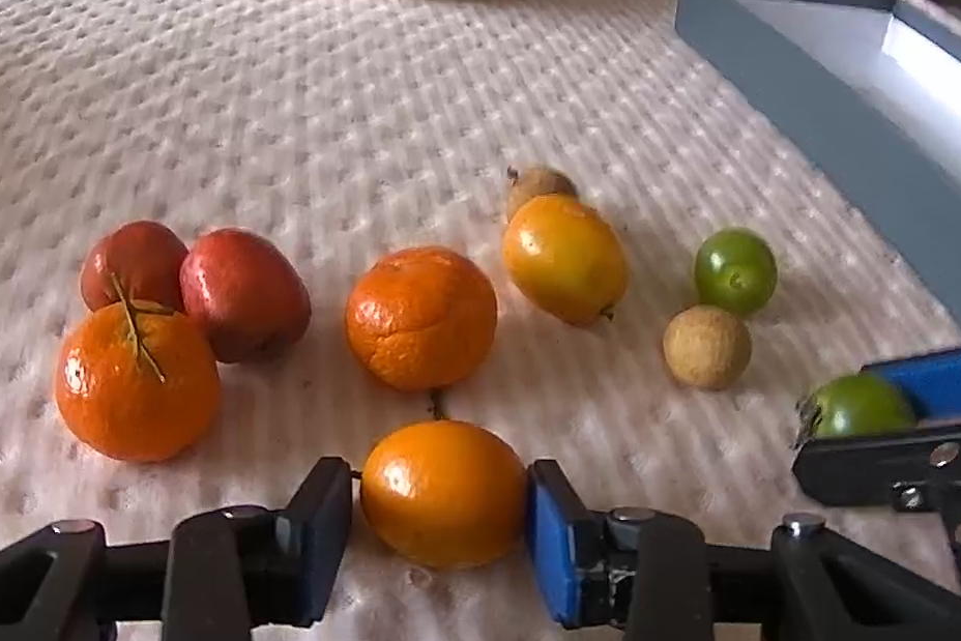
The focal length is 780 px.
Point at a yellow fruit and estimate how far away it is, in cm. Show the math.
Location: (563, 260)
Endpoints: (509, 220), (622, 296)
Span in the image = √((622 − 509)² + (296 − 220)²) = 136 px
True span ≈ 3.9 cm
Distance from the camera = focal length × true span / span in the image = 780 × 3.9 / 136 = 22.4 cm
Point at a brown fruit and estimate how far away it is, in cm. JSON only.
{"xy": [541, 182], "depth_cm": 24.3}
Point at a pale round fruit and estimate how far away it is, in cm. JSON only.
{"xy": [708, 348], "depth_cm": 19.7}
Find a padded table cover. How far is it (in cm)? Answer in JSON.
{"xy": [132, 84], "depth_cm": 33.4}
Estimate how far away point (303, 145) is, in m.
0.296
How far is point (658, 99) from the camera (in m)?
0.346
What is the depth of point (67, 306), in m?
0.216
